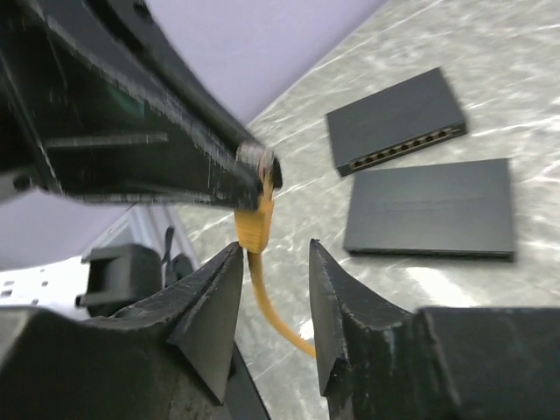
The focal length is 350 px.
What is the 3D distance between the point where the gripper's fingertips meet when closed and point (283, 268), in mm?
278

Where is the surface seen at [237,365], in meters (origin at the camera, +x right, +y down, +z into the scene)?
(-0.055, 0.176, 0.383)

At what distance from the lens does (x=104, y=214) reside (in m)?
0.63

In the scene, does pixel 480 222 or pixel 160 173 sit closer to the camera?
pixel 160 173

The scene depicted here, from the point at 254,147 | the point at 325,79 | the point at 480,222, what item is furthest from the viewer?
the point at 325,79

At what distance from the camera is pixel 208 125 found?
11.7cm

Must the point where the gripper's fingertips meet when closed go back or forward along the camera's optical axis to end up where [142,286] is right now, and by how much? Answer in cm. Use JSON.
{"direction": "forward", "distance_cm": 18.7}

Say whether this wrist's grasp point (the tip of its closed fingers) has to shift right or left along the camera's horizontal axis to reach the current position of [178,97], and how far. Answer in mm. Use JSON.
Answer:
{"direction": "left", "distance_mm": 31}

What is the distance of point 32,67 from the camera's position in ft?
0.37

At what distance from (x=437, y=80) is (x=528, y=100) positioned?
10.1cm

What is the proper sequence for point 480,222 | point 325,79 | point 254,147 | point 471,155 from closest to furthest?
point 254,147 < point 480,222 < point 471,155 < point 325,79

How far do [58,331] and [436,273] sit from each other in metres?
0.35

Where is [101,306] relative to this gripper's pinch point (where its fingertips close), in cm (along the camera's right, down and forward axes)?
(-16.6, 7.3, 16.7)

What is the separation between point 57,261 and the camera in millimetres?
634

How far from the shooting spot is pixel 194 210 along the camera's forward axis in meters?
0.56

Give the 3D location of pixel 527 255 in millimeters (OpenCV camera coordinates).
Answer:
(216, 43, 306)

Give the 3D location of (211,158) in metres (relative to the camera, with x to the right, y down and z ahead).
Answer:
(-0.025, -0.016, 0.114)

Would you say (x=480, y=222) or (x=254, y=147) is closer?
(x=254, y=147)

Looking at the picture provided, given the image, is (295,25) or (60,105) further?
(295,25)

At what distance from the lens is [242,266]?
15.3 centimetres

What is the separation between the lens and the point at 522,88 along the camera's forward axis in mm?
391

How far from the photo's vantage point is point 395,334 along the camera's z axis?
0.04 metres

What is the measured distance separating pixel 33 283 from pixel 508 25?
62.6 cm

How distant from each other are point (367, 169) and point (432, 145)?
0.263 ft

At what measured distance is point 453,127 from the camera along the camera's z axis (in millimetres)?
386

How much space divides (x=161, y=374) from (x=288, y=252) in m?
0.37

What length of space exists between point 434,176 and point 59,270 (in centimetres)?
38.9
